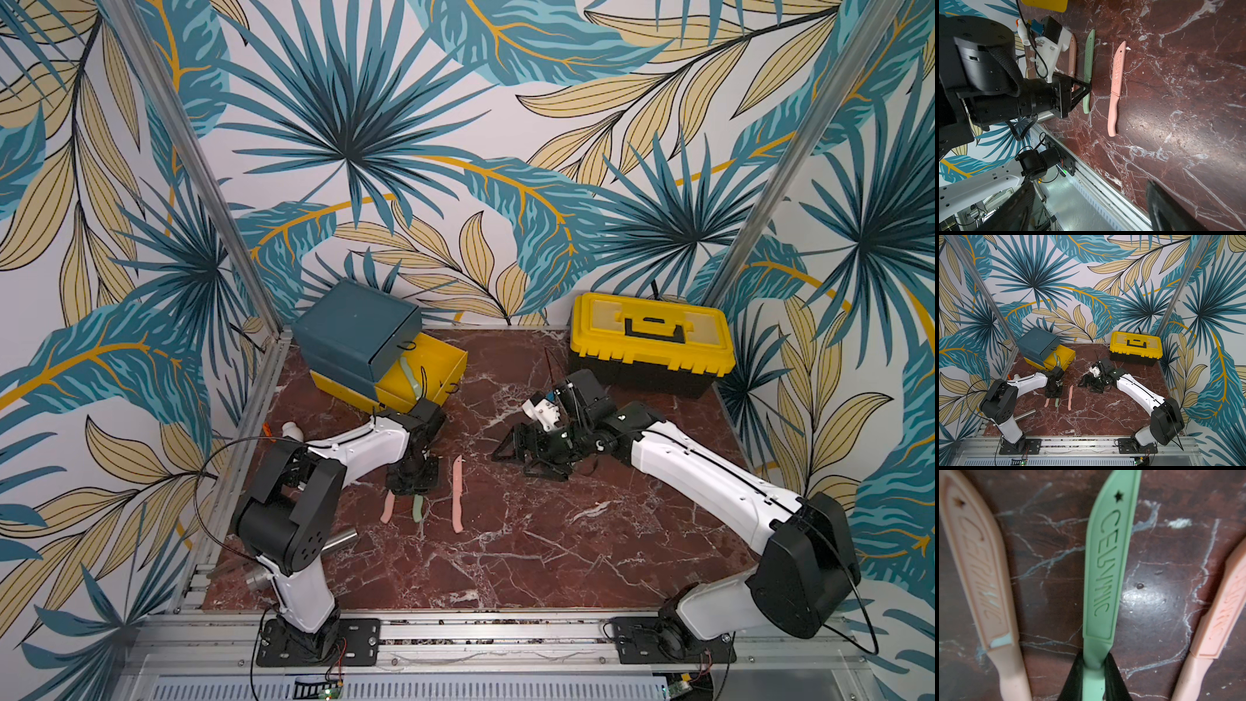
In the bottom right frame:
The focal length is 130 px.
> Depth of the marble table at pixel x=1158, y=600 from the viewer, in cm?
Around 7.9 cm.
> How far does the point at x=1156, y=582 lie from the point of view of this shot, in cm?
Around 7.4 cm.
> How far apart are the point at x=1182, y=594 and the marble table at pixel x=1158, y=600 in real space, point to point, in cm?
Around 1.4 cm.
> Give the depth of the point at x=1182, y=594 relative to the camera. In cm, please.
Around 7.8 cm.
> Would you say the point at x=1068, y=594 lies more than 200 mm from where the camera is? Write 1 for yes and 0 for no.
0
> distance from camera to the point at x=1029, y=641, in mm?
Around 87 mm.
